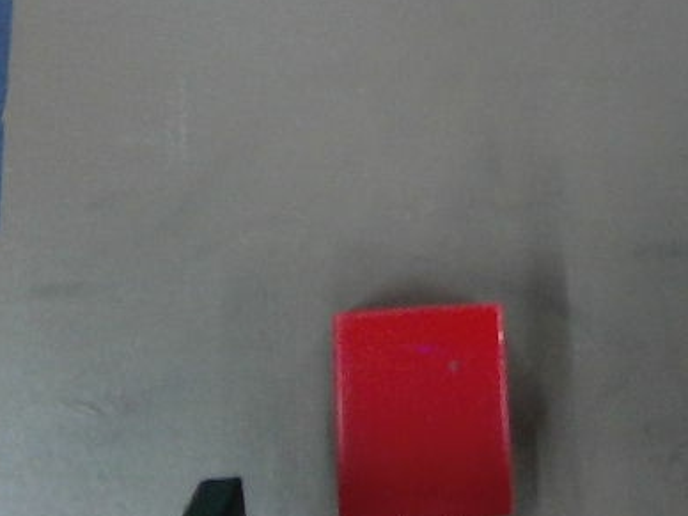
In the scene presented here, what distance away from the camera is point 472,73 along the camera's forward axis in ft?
0.606

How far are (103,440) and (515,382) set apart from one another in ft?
0.294

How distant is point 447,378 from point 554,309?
42 millimetres

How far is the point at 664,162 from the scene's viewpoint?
18.0cm

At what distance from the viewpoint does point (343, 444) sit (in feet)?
0.495

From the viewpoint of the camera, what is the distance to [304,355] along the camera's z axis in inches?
7.22

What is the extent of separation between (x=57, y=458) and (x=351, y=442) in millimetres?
73

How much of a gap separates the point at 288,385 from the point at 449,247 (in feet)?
0.152

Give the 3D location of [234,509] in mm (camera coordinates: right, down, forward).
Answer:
(-18, 43, 145)

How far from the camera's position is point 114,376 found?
0.186 metres

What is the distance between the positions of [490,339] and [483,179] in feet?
0.153

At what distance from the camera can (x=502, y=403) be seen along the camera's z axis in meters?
0.149

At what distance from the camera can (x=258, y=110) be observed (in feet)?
0.616

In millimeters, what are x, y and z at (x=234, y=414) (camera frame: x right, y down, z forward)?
(-23, 34, 184)

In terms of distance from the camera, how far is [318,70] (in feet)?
0.615

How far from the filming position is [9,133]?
19.2 centimetres

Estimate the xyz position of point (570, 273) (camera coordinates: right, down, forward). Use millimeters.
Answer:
(50, 4, 180)
